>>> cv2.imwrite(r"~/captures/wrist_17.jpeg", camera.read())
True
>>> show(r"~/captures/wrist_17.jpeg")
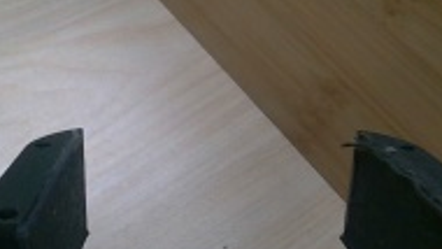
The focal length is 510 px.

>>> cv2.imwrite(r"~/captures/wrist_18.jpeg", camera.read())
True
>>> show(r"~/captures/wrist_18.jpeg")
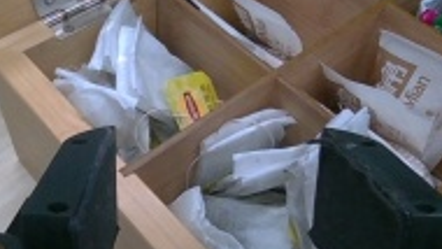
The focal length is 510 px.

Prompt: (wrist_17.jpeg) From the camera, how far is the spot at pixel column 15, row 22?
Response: The camera is 183 millimetres from the spot at pixel column 15, row 22.

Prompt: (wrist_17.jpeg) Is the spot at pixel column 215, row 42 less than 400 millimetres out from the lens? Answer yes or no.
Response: Yes

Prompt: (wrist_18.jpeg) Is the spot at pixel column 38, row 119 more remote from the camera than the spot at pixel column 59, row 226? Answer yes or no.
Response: Yes

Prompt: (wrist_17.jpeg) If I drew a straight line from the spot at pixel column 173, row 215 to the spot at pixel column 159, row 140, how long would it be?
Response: Best guess: 26 millimetres.

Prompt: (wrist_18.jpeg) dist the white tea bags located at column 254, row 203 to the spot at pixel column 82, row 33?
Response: About 98 millimetres, straight-line.

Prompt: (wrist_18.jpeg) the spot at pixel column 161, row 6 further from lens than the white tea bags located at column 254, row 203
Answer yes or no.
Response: Yes

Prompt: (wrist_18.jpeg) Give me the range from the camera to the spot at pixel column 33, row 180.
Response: 237 millimetres or so.

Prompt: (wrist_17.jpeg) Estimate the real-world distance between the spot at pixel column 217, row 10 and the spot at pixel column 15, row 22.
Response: 76 millimetres or so.

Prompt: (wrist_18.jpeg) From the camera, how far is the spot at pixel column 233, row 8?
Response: Looks like 258 millimetres.

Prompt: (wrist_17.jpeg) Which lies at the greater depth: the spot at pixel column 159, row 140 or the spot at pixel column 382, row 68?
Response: The farther one is the spot at pixel column 159, row 140.

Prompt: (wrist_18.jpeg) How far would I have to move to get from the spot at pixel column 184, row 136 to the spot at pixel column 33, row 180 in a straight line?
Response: About 105 millimetres apart.

